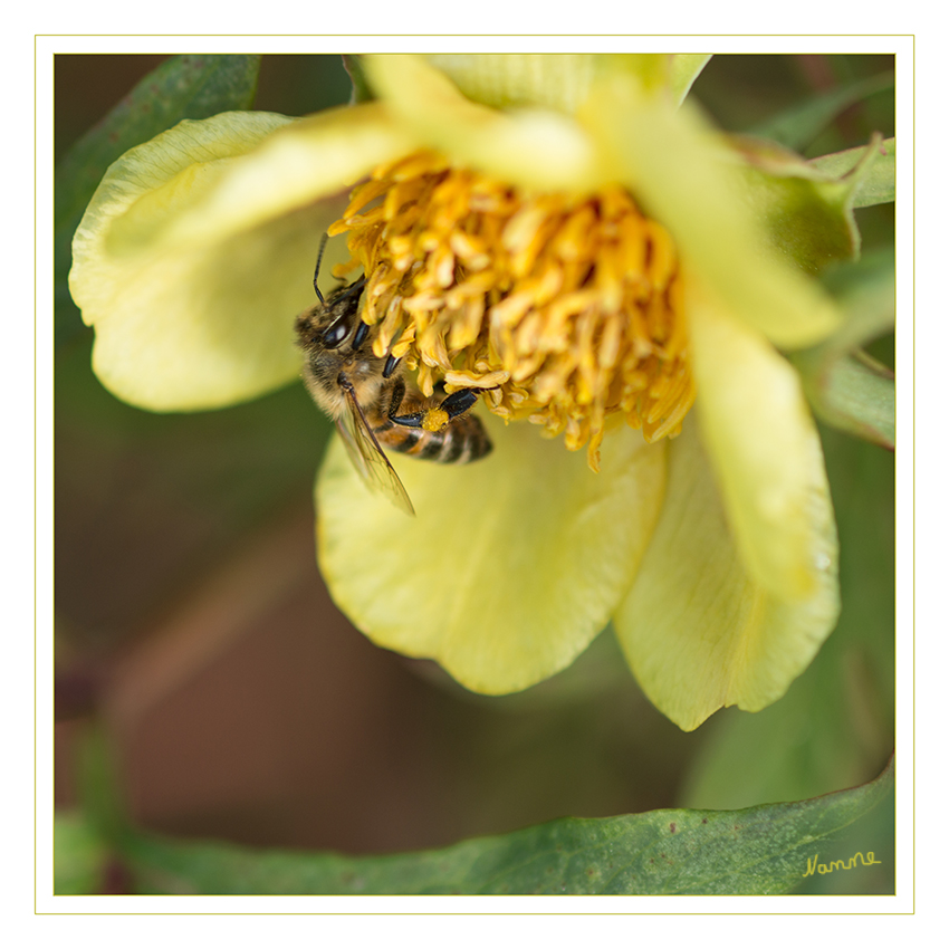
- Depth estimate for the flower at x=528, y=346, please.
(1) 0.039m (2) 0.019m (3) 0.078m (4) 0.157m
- 3
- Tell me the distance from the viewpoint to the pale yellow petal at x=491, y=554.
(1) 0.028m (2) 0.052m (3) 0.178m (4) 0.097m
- 4
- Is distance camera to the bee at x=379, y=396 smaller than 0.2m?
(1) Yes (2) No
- 1
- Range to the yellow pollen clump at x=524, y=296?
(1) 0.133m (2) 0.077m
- 2
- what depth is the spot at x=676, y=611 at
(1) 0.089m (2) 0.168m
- 1
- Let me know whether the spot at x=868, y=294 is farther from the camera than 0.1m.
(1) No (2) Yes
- 1
